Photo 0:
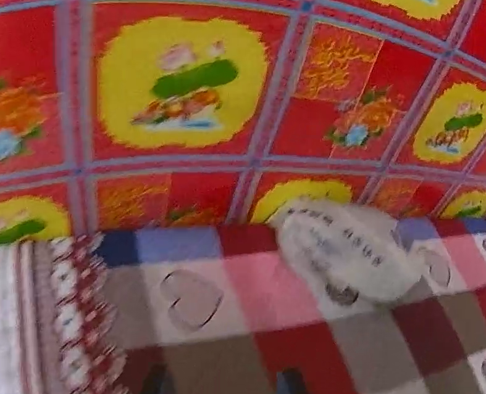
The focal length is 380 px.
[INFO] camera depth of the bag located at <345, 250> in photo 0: 0.33 meters
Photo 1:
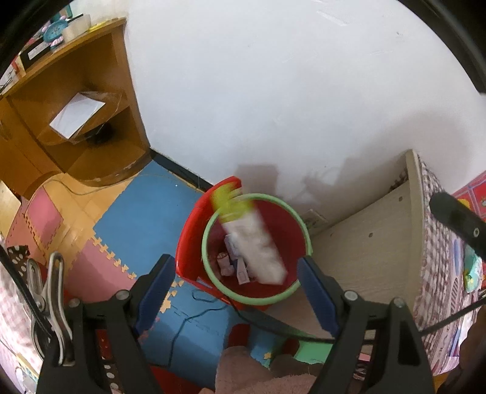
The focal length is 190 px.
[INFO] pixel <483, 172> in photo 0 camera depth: 0.45 meters
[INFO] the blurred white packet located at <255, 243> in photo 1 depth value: 0.42 meters
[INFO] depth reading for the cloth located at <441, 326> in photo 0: 0.35 meters
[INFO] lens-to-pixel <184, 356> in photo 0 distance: 0.27 meters
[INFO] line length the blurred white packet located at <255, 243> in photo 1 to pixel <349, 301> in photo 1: 0.36 meters
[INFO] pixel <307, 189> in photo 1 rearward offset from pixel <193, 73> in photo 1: 0.15 meters
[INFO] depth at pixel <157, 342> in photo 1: 0.65 meters
